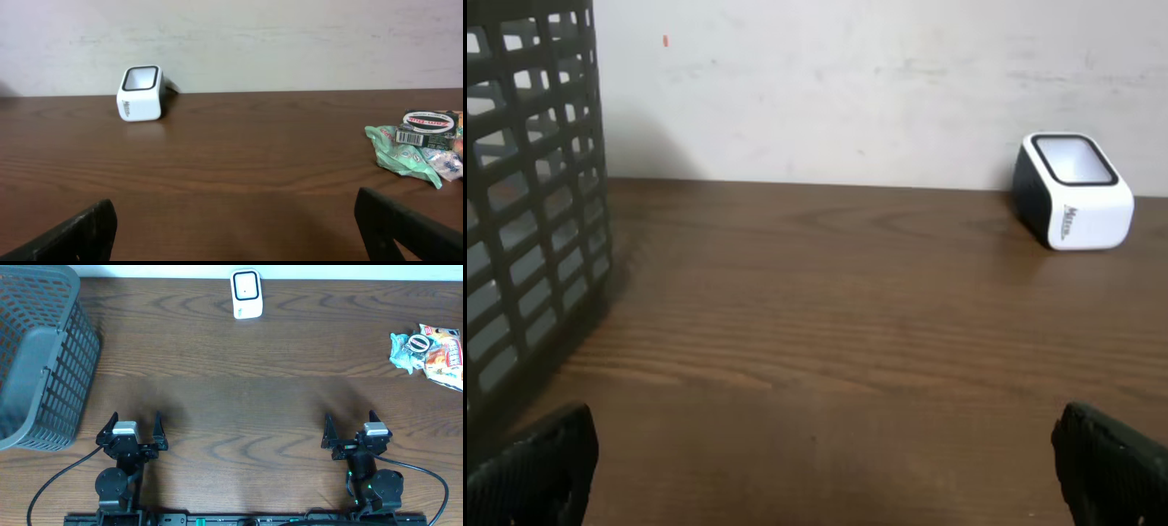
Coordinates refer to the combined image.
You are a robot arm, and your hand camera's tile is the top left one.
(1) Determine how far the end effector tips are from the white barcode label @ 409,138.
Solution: 35.1 cm.
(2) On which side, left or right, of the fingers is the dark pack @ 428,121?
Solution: Right.
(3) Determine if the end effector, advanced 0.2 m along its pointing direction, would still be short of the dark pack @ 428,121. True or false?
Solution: True.
